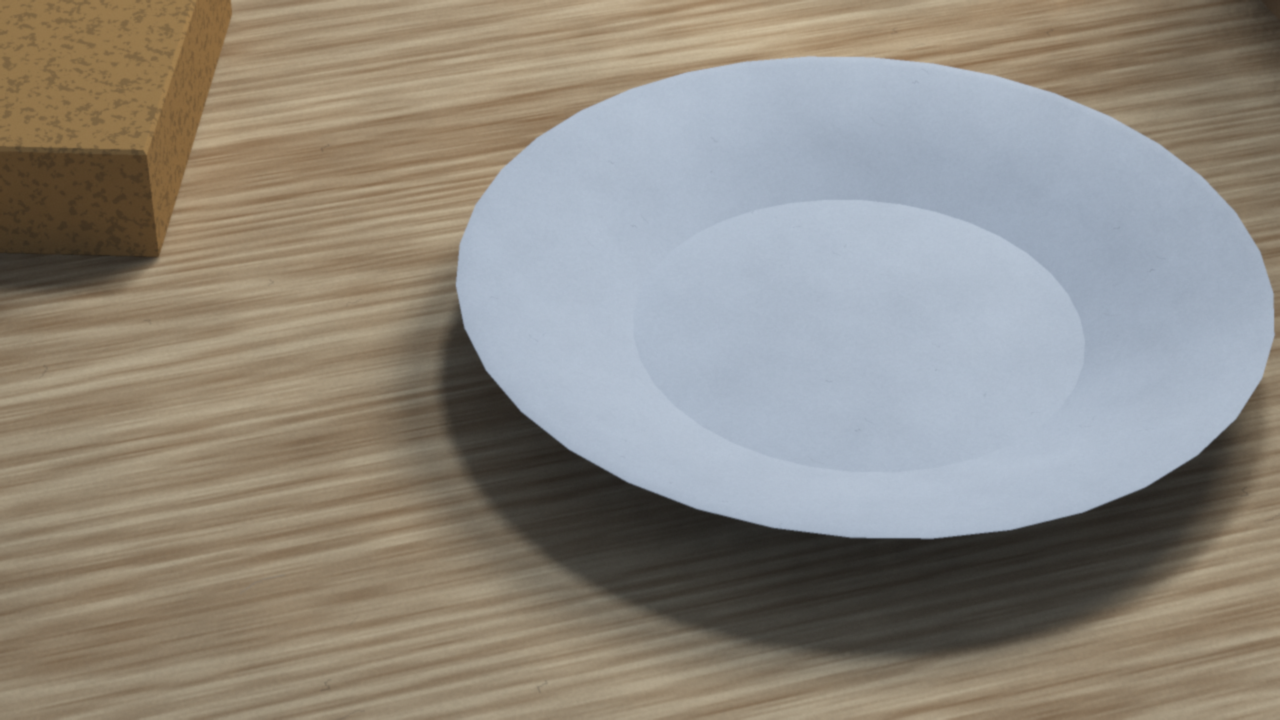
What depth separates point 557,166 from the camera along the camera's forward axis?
0.580 metres

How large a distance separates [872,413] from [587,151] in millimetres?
97

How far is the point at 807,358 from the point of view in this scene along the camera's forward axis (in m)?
0.548

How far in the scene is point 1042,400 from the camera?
1.764ft

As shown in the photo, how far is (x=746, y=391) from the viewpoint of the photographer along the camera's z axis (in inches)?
21.22

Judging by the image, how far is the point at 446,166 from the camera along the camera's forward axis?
0.610 metres

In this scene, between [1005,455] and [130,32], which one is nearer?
[1005,455]

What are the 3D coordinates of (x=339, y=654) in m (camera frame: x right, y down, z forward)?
(-0.055, 0.054, 0.483)

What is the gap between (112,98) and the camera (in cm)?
57.9

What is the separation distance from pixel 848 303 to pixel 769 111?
0.204ft

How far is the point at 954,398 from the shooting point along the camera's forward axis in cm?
53.8

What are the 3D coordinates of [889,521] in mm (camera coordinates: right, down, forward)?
(46, 30, 487)

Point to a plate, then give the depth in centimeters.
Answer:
[865,297], 56.5 centimeters

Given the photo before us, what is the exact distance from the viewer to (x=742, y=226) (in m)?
0.585

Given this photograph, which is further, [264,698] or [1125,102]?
[1125,102]

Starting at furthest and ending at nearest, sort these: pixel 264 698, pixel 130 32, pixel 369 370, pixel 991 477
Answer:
pixel 130 32 > pixel 369 370 > pixel 991 477 > pixel 264 698

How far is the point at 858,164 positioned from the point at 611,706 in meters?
0.173

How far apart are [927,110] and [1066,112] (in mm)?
31
